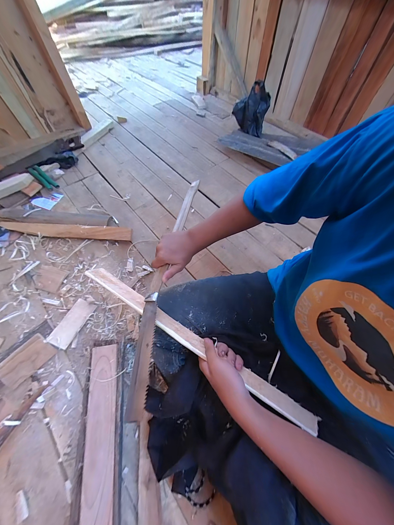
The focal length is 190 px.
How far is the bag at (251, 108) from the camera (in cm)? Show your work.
Edge pixels: (259, 80), (243, 132)
True size ≈ 28.3 cm
Apparent size = √((259 - 243)² + (132 - 80)²) = 54 px
Distance from the camera = focal length · true size / apparent size = 190 · 28.3 / 54 = 99.6 cm
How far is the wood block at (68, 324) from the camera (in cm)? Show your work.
Edge pixels: (91, 301), (55, 347)
True size ≈ 17.2 cm
Apparent size = √((91 - 55)² + (347 - 301)²) = 58 px
Distance from the camera = focal length · true size / apparent size = 190 · 17.2 / 58 = 56.3 cm
